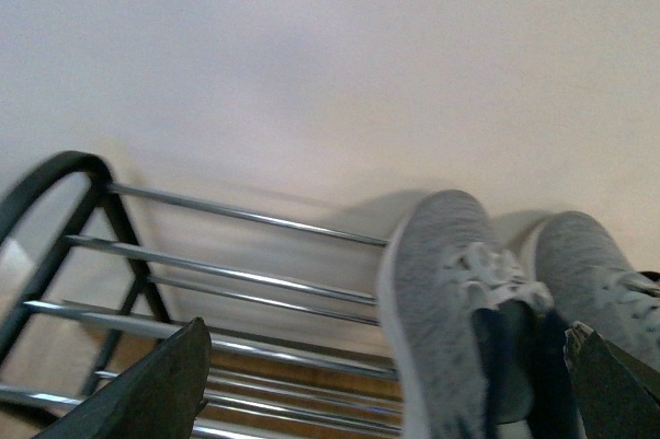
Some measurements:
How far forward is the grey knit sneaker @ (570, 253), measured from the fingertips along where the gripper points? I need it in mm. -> 202
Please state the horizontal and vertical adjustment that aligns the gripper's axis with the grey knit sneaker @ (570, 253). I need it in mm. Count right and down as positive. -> (162, 102)
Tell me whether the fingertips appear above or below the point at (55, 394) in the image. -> above
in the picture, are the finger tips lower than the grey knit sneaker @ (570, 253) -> yes
